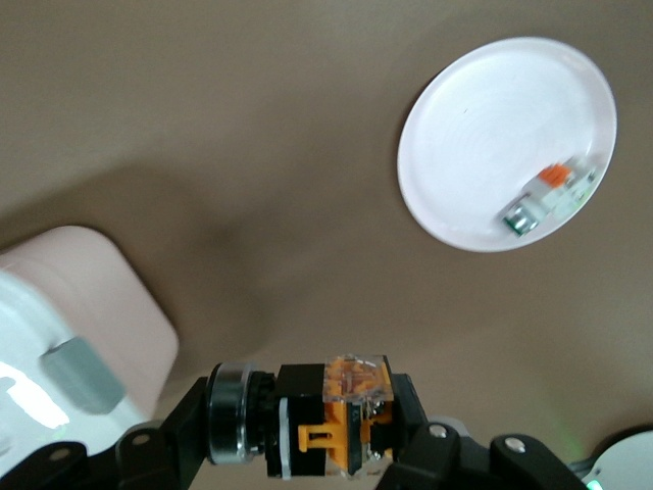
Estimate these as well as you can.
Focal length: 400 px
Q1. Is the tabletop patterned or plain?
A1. Plain, with no pattern

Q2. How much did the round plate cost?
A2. The photo can't show what the plate cost, so I can't tell.

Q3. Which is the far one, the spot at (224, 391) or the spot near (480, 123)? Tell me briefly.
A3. The more distant is the spot near (480, 123).

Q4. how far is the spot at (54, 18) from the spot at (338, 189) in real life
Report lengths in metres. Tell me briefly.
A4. About 0.280 m, straight-line.

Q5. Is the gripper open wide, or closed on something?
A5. Closed on something

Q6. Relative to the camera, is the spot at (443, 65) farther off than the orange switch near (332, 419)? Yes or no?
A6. yes

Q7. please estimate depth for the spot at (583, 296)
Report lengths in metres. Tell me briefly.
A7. Around 0.423 m.

